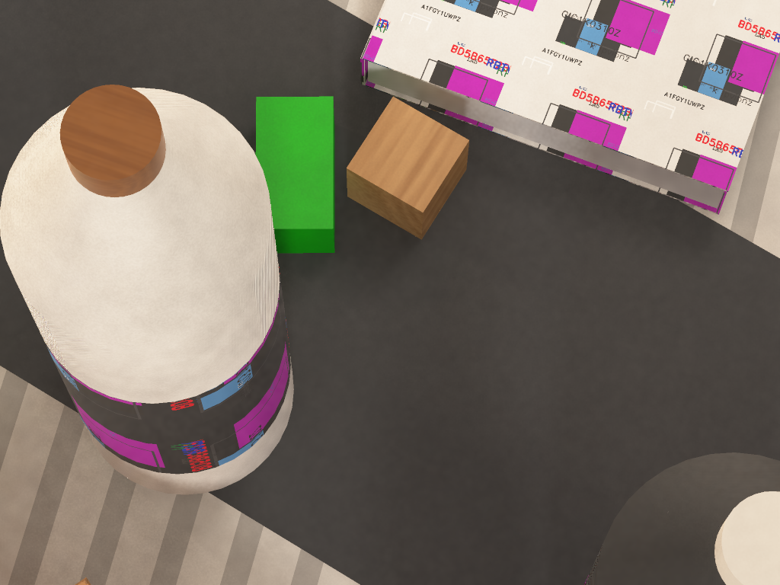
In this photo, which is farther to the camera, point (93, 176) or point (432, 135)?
point (432, 135)

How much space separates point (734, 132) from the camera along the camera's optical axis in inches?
41.47

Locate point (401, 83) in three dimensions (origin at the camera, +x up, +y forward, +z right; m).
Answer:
(0.088, 1.078, 0.005)

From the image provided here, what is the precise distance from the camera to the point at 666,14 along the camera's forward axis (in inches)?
42.05

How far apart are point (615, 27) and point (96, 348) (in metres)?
0.33

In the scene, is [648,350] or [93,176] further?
[648,350]

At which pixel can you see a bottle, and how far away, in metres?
[155, 283], 0.800 metres

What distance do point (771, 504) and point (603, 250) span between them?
0.36 meters

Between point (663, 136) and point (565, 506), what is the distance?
0.515 ft

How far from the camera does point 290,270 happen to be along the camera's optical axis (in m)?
1.07

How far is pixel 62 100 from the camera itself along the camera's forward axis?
1089 mm

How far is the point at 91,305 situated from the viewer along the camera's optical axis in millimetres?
808

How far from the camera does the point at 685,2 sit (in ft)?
3.51

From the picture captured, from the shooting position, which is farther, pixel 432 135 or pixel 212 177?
pixel 432 135

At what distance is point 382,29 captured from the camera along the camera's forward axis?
1.07m

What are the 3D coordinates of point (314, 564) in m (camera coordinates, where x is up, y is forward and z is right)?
(-0.110, 1.034, -0.030)

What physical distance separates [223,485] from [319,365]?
6.4cm

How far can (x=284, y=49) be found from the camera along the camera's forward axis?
109.6cm
